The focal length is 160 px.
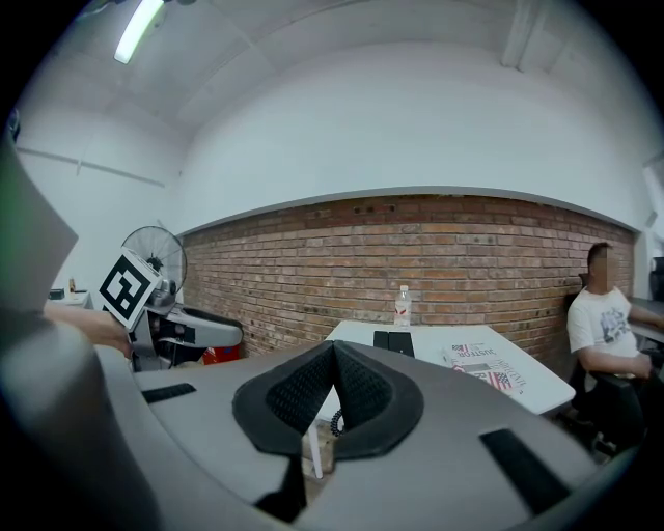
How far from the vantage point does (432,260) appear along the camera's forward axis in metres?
0.728

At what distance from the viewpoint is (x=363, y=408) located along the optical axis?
0.213ft

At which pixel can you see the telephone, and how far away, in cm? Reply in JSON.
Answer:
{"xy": [394, 341], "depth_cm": 43.3}

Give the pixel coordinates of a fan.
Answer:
[157, 260]

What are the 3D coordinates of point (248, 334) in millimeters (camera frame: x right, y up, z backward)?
(-707, -587, -1155)

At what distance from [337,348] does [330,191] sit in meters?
0.801

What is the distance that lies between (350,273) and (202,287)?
1.634 meters

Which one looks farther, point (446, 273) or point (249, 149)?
point (249, 149)

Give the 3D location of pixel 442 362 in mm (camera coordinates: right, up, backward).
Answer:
(362, -326, -408)

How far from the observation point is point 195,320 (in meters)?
0.146

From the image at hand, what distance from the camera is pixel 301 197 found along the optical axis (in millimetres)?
827

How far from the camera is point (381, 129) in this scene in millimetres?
679

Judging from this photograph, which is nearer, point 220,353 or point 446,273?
point 446,273

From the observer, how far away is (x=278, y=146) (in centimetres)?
90.1

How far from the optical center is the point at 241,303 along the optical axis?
3.877 feet

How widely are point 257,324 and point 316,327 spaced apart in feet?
1.718

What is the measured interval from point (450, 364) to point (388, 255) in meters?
0.569

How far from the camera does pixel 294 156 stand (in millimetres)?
853

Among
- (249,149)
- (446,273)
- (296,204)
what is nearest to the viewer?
(446,273)
